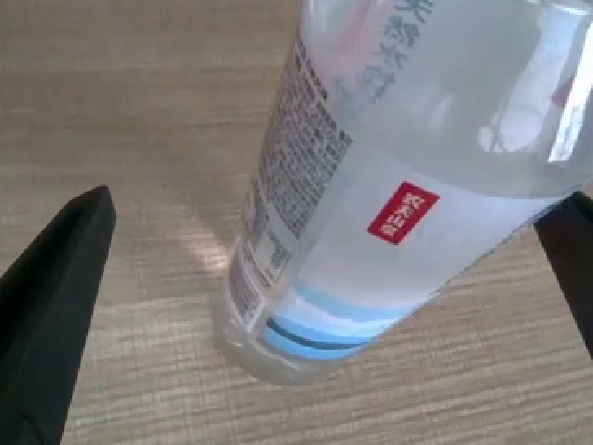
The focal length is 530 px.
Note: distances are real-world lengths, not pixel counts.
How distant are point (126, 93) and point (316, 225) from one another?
0.17m

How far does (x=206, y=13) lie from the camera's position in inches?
10.37

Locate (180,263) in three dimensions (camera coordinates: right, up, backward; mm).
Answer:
(-45, -16, -198)

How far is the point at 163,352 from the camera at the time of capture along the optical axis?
0.18 meters

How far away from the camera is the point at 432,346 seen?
0.679 feet

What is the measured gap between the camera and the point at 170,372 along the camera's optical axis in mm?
179

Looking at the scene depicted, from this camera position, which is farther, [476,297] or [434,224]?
[476,297]

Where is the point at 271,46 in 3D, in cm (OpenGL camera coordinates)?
(-1.3, 8.8, -26.2)

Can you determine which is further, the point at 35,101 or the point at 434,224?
the point at 35,101

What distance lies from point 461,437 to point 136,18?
0.763ft

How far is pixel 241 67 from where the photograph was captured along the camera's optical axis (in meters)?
0.25

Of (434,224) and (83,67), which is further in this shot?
(83,67)

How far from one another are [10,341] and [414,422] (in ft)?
0.50

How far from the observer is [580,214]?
0.337 feet

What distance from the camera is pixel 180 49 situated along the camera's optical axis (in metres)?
0.25

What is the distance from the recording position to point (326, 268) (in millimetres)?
102

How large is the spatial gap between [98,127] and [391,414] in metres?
0.16

